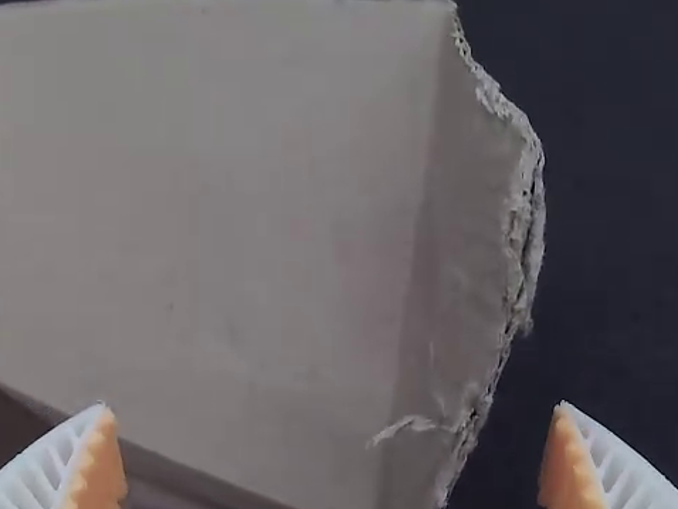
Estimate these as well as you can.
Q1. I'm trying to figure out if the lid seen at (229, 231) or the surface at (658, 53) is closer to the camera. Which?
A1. the lid seen at (229, 231)

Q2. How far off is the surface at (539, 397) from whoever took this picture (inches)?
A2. approximately 11.1 inches

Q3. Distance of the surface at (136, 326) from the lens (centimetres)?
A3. approximately 21.0 centimetres

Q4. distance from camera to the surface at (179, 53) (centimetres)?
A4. approximately 19.1 centimetres

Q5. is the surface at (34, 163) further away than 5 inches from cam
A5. yep

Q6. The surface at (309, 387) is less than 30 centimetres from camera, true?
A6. yep

